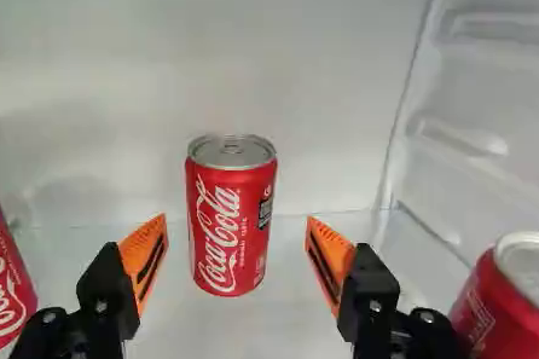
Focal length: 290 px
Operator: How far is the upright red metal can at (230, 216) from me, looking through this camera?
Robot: 16.9 cm
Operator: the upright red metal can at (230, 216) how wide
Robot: 5.3 cm
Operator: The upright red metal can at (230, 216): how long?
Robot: 11.0 cm
